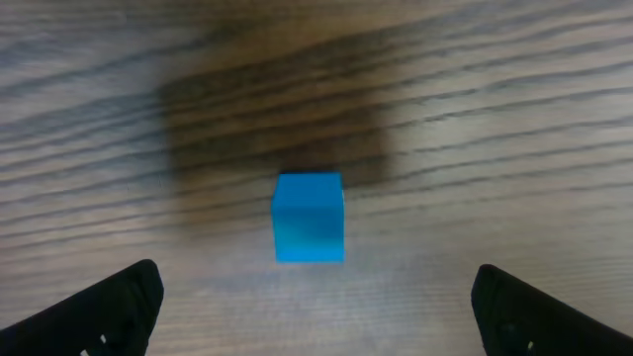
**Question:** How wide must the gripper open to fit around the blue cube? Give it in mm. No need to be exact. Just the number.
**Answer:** 25

